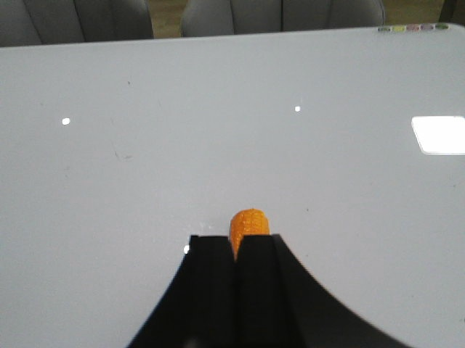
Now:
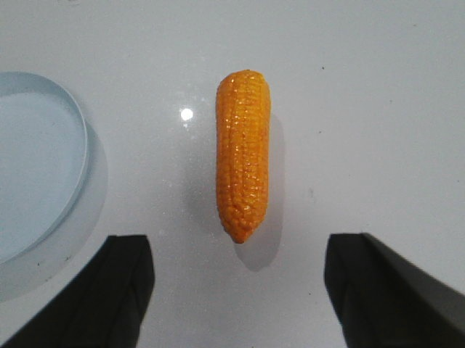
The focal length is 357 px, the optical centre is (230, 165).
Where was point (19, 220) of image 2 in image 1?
[69, 319]
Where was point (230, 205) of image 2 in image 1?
hidden
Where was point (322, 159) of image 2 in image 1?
hidden
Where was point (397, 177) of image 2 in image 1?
[365, 292]
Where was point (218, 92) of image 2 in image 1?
[231, 223]
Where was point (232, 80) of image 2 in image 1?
[242, 215]
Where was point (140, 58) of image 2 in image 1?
[174, 198]
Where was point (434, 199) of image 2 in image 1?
[395, 310]
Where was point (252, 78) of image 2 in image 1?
[255, 214]
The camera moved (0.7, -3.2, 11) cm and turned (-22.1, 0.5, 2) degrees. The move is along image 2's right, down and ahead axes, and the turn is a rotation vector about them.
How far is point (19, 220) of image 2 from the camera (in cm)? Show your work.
In image 1: (69, 319)
Lens distortion: small
With the camera's turn undone = (69, 319) rotated by (22.1, -0.5, -2) degrees = (82, 178)
Shift in x = 82 - 19 = 63 px
Pixels from centre = 82 - 230 = -148 px
Depth = (focal length × move right - pixels from centre × move ahead) / shift = (357 × 0.7 - (-148) × 11) / 63 = (249.9 - (-1628)) / 63 = 1877.9 / 63 = 29.8 cm
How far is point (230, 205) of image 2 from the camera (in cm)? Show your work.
In image 1: hidden, so can't triangulate
Depth by eye ≈ 24.9 cm
